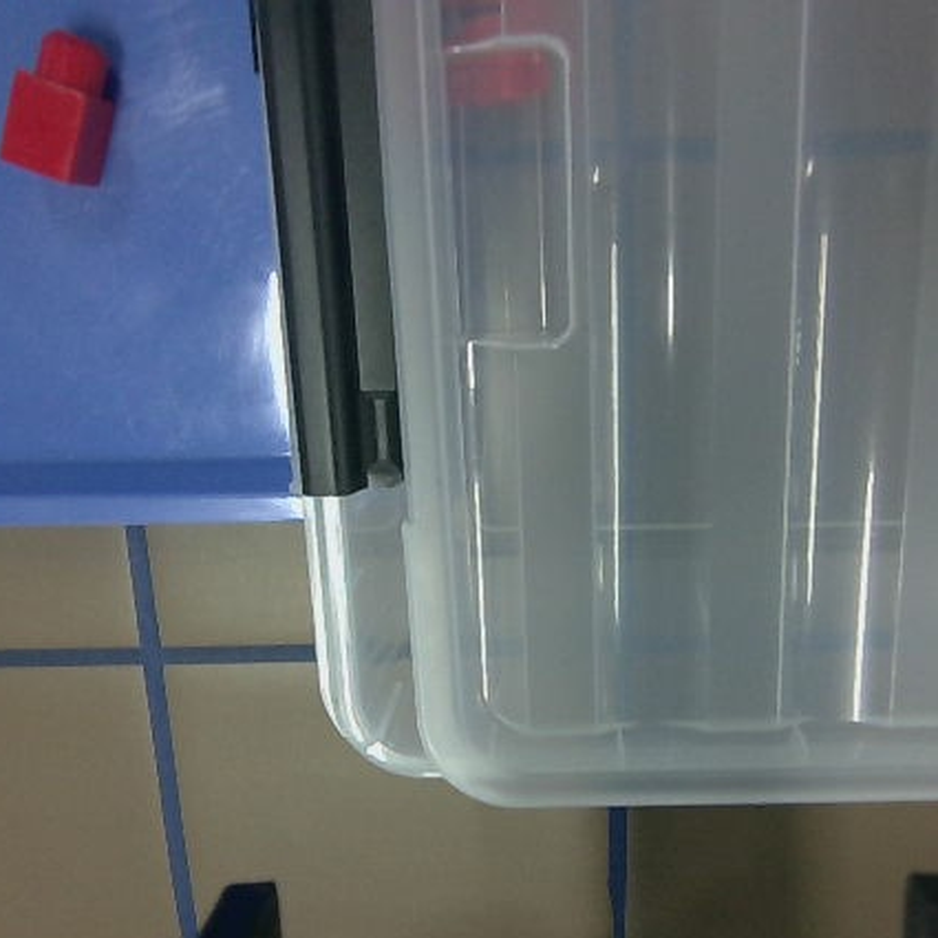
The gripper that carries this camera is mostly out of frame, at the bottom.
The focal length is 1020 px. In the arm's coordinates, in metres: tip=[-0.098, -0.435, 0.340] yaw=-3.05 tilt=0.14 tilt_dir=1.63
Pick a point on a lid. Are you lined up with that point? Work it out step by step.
Lid: pixel (38, 352)
Where the gripper would land: (538, 474)
Gap right in the picture: about -0.233 m
Gap up in the picture: about 0.065 m
Picture right, in the arm's axes = (cos(yaw), sin(yaw)) = (cos(-3.05), sin(-3.05)) = (-0.996, -0.091)
Picture up, in the arm's axes = (-sin(yaw), cos(yaw)) = (0.091, -0.996)
Move = gap right * picture right + gap up * picture up = -0.233 * (-0.996, -0.091) + 0.065 * (0.091, -0.996) = (0.238, -0.044) m
Target = tip + move = (-0.098, -0.435) + (0.238, -0.044) = (0.140, -0.479) m
Length of the move = sqrt(0.238^2 + (-0.044)^2) = 0.242 m
Lined up (within 0.02 m)? 0.242 >= 0.02, so no
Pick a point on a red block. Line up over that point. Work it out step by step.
Red block: pixel (56, 115)
Where the gripper would land: (538, 474)
Gap right in the picture: about -0.197 m
Gap up in the picture: about 0.164 m
Picture right, in the arm's axes = (cos(yaw), sin(yaw)) = (cos(-3.05), sin(-3.05)) = (-0.996, -0.091)
Picture up, in the arm's axes = (-sin(yaw), cos(yaw)) = (0.091, -0.996)
Move = gap right * picture right + gap up * picture up = -0.197 * (-0.996, -0.091) + 0.164 * (0.091, -0.996) = (0.211, -0.145) m
Target = tip + move = (-0.098, -0.435) + (0.211, -0.145) = (0.113, -0.580) m
Length of the move = sqrt(0.211^2 + (-0.145)^2) = 0.256 m
Already lined up (within 0.02 m)? 0.256 >= 0.02, so no
